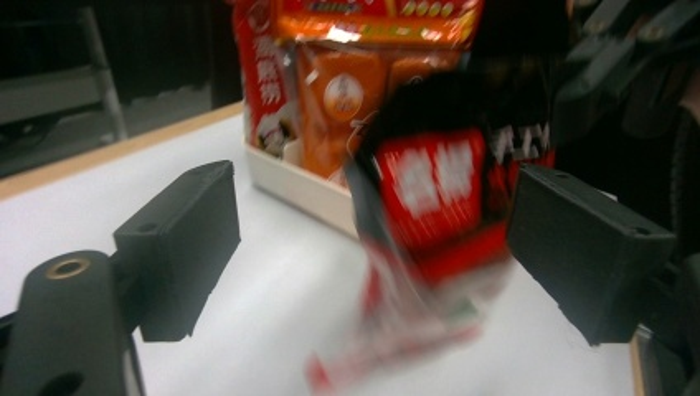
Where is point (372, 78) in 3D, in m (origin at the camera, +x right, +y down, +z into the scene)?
(0.019, -0.103, 0.308)

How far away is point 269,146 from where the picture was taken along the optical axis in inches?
13.79

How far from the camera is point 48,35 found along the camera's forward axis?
65.99 inches

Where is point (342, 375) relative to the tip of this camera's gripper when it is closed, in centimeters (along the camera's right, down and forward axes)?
(-0.9, 11.3, 11.2)

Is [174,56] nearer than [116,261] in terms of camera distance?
No

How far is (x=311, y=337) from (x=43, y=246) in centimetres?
22.9

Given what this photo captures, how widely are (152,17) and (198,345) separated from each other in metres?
2.442

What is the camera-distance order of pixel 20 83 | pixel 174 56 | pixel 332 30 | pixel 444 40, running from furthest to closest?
pixel 174 56 > pixel 20 83 > pixel 444 40 > pixel 332 30

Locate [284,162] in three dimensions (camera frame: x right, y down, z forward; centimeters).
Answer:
(-6.1, -3.4, 33.6)

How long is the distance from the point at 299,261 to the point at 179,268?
8.99 inches

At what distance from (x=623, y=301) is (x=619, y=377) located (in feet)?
0.761

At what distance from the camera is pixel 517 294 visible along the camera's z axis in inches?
11.43

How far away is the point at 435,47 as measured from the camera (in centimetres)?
31.4

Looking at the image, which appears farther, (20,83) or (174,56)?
(174,56)

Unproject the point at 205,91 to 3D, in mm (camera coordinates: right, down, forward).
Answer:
(-1027, -762, 2543)

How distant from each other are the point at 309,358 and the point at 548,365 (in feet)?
0.523

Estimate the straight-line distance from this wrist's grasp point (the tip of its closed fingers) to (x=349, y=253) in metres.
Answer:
0.211

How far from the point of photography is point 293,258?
300mm

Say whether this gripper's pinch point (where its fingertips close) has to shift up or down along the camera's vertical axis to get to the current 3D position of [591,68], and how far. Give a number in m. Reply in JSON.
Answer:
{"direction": "up", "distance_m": 0.043}

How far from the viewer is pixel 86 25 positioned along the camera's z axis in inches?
54.92

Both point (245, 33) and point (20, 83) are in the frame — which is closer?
point (245, 33)

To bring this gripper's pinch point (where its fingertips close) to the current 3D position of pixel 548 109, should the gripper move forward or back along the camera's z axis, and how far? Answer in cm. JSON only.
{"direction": "forward", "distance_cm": 2.6}

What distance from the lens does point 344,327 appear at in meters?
0.249

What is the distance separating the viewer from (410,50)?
1.015 feet

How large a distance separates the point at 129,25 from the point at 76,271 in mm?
2488

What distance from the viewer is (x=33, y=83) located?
139.2 centimetres

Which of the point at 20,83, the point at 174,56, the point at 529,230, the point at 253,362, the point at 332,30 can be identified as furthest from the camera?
the point at 174,56
